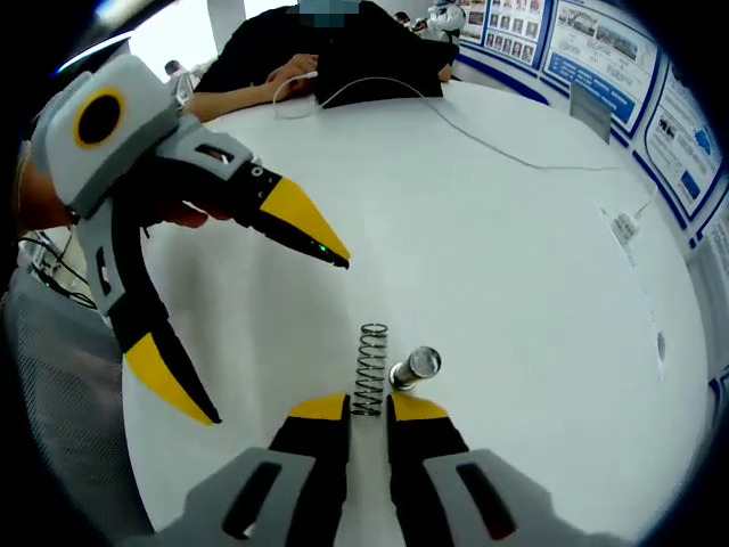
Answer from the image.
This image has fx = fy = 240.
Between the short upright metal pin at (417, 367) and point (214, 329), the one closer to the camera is the short upright metal pin at (417, 367).
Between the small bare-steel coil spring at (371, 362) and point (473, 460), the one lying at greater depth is the small bare-steel coil spring at (371, 362).
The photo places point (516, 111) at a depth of 35.0 cm.
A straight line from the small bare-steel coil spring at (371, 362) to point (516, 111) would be 56.8 cm long.
